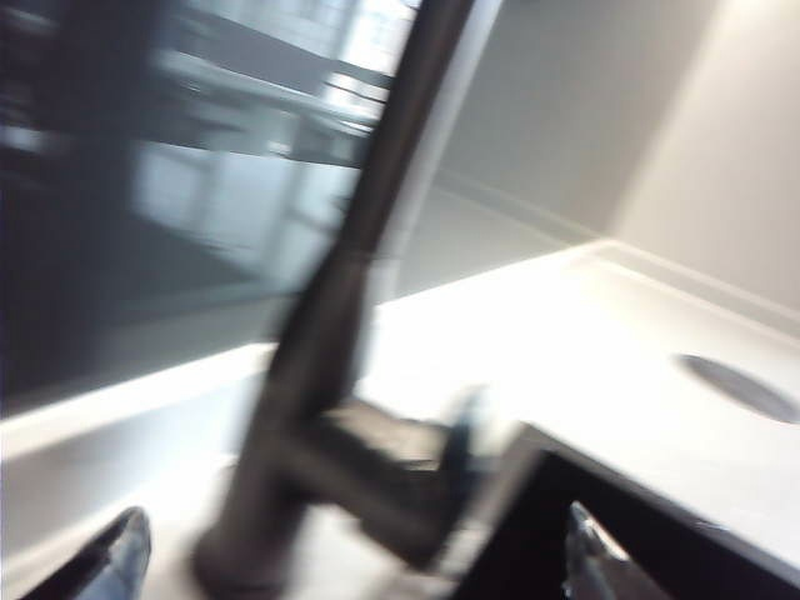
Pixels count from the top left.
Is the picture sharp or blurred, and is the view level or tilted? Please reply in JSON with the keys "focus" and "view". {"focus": "blurred", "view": "tilted"}
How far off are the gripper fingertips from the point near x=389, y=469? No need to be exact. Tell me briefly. 3 inches from the fingertips.
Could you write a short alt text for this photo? A blurry, tilted view of a dark post and a black-sided object on a bright white surface beside a window-like pane.
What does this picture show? It shows a blurred close-up of a dark post with a side arm standing on a brightly lit white surface, with a dark box-like object in front, gripper tips at the bottom edge and a glassy, reflective pane behind.
